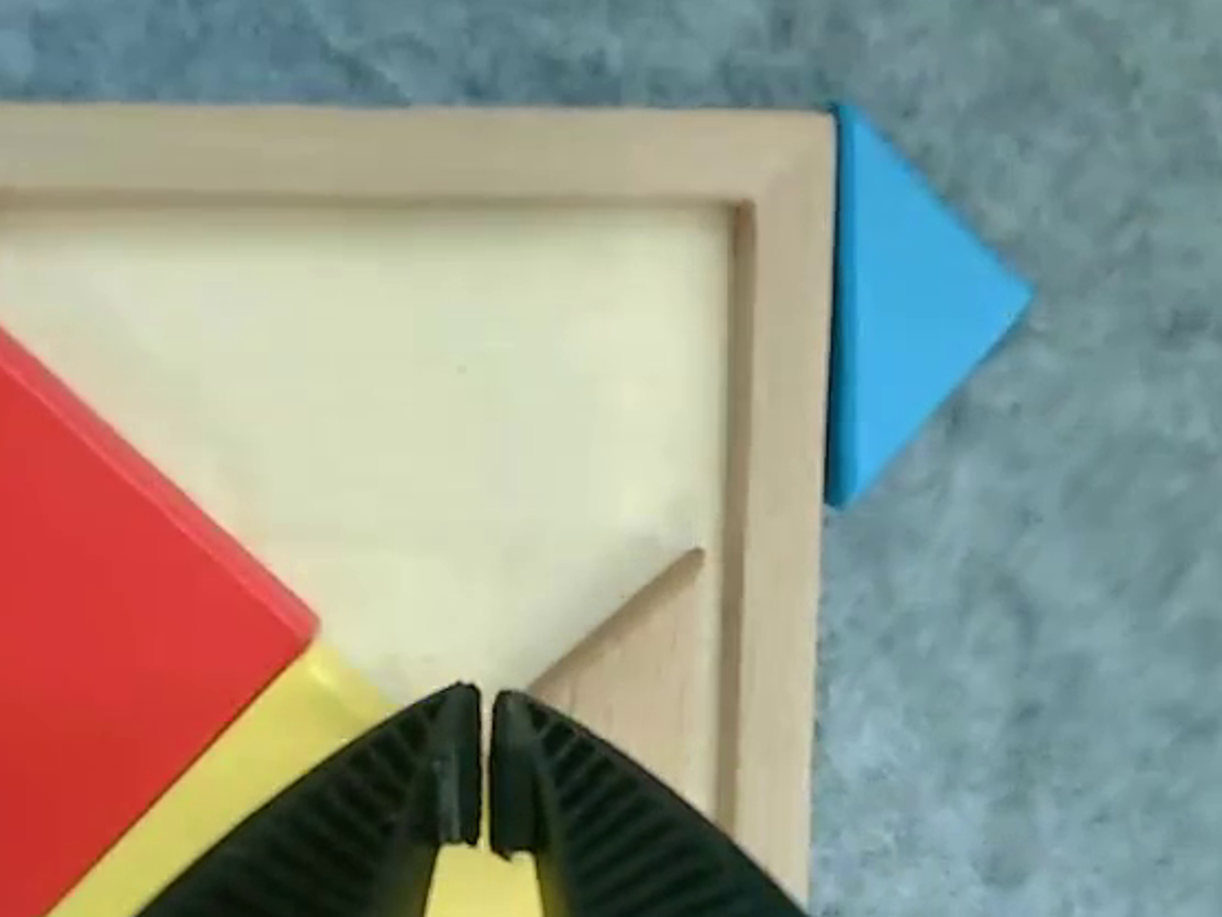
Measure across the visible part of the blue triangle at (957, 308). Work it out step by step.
Actual span: about 2.4 cm
Edges: (836, 306), (1023, 310)
Apparent span = sqrt((1023 - 836)^2 + (310 - 306)^2) = 187 px
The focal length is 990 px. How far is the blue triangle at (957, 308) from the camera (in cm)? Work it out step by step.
Depth = focal length * actual span / apparent span = 990 * 2.4 / 187 = 12.7 cm
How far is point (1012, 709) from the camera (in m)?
0.142
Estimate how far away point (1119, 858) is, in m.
0.147
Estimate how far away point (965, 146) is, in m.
0.133
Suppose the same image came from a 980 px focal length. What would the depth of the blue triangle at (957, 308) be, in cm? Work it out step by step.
Depth = focal length * actual span / apparent span = 980 * 2.4 / 187 = 12.6 cm
